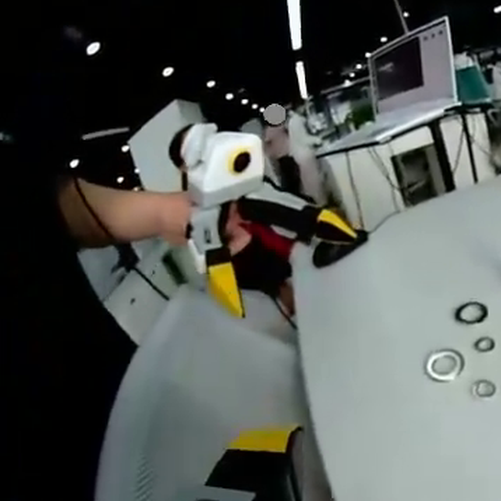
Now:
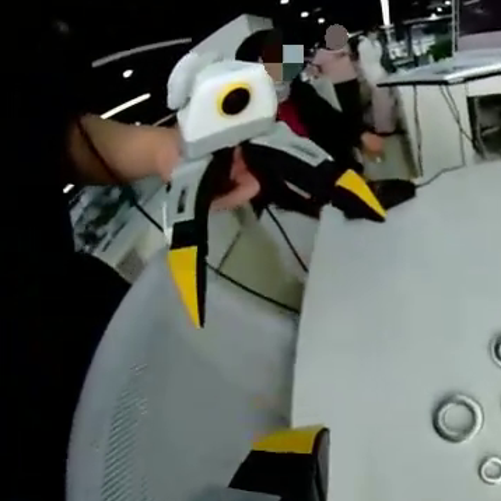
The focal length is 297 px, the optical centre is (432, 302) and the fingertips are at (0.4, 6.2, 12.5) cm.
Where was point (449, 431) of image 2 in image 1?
[438, 375]
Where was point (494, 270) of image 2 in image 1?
[443, 270]
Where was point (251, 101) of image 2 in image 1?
[251, 162]
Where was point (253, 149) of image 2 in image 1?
[248, 203]
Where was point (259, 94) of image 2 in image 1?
[256, 157]
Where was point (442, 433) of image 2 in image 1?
[433, 377]
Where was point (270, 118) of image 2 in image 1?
[261, 177]
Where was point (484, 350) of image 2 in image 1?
[449, 319]
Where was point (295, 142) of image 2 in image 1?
[279, 195]
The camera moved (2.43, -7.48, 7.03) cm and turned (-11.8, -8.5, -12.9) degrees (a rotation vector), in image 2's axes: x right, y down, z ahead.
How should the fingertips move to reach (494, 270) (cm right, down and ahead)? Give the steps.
In image 1: (443, 270)
Lens distortion: small
Corrected for the turn = (443, 270) rotated by (11.8, 8.5, 12.9) degrees = (504, 214)
Parallax in y = 214 - 270 = -56 px
Pixels from centre = 214 - 302 = -88 px
Depth = (focal length * move down - pixels from centre * move ahead) / parallax = (297 * (-7.48) - (-88) * 7.03) / (-56) = (-2221.56 - (-618.64)) / (-56) = -1602.92 / (-56) = 28.6 cm
Right of the camera = (x - centre x) * depth / focal length = (494 - 432) * 28.6 / 297 = 6.0 cm
Down from the camera = (y - centre y) * depth / focal length = (270 - 302) * 28.6 / 297 = -3.1 cm
Offset = (right, down, depth) - fingertips = (6.0, -3.1, 28.6) - (0.4, 6.2, 12.5) = (5.6, -9.3, 16.1) cm
If I closed now, would that point be between the fingertips? no
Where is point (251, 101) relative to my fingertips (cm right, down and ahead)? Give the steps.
In image 1: (251, 162)
Lens distortion: too large to triangulate
Estimated depth ≈ 13.9 cm
Right of the camera ≈ -12.4 cm
Down from the camera ≈ -13.8 cm
Offset = (right, down, depth) - fingertips = (-12.4, -13.8, 13.9) - (0.4, 6.2, 12.5) = (-12.8, -20.0, 1.4) cm
If I closed now, would that point be between the fingertips? no
